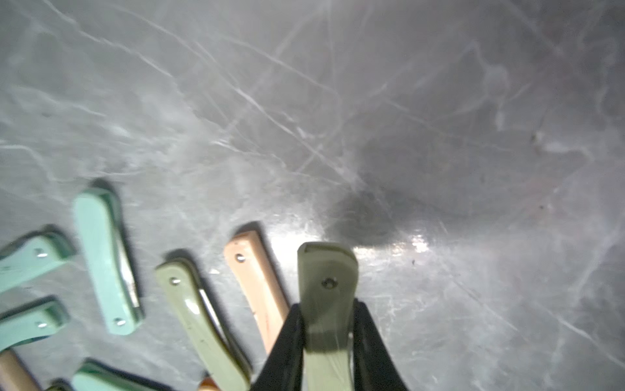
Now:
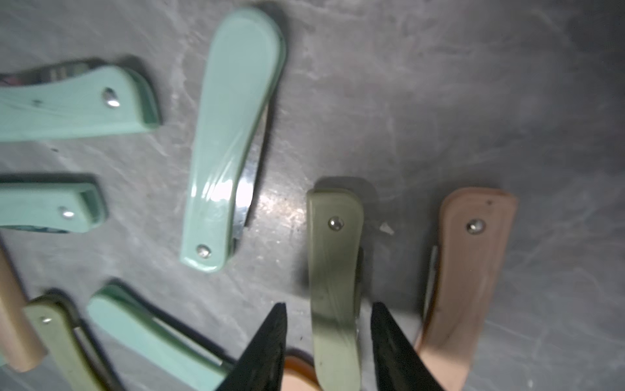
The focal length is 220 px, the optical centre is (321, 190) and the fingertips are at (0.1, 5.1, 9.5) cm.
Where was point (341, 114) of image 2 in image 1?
[157, 218]
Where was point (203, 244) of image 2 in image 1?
[117, 317]
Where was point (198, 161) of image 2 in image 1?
[93, 270]
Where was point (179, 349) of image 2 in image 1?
out of view
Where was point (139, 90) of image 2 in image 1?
[54, 242]
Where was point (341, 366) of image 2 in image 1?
[224, 370]
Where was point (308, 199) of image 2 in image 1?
[157, 271]
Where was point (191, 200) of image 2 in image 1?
[99, 293]
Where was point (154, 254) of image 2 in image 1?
[103, 333]
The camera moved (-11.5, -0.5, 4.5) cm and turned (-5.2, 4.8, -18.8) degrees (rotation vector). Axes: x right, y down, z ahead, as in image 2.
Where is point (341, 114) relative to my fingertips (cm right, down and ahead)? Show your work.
Match in image 1: (157, 218)
Lens distortion: small
Without the rotation = (157, 218) rotated by (5.2, -4.8, 18.8) degrees = (129, 138)
Disparity in x = 129 − 341 = -212 px
Pixels from centre = 129 − 321 = -192 px
Depth = (focal length × move right − pixels from centre × move ahead) / disparity = (220 × (-11.5) − (-192) × 4.5) / (-212) = (-2530 − (-864)) / (-212) = -1666 / (-212) = 7.9 cm
Right of the camera = (x − centre x) × depth / focal length = (341 − 321) × 7.9 / 220 = 0.7 cm
Down from the camera = (y − centre y) × depth / focal length = (114 − 190) × 7.9 / 220 = -2.7 cm
Offset = (right, down, depth) − fingertips = (0.7, -2.7, 7.9) − (0.1, 5.1, 9.5) = (0.6, -7.8, -1.6) cm
Is that point where the fingertips would close? no
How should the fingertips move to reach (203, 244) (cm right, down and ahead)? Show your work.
Match in image 1: (117, 317)
Lens distortion: small
Without the rotation = (117, 317) rotated by (5.2, -4.8, 18.8) degrees = (58, 224)
Disparity in x = 58 − 203 = -145 px
Pixels from centre = 58 − 321 = -263 px
Depth = (focal length × move right − pixels from centre × move ahead) / disparity = (220 × (-11.5) − (-263) × 4.5) / (-145) = (-2530 − (-1183.5)) / (-145) = -1346.5 / (-145) = 9.3 cm
Right of the camera ≈ -5.0 cm
Down from the camera ≈ 2.1 cm
Offset = (right, down, depth) − fingertips = (-5.0, 2.1, 9.3) − (0.1, 5.1, 9.5) = (-5.1, -3.0, -0.2) cm
Is that point where the fingertips would close? no
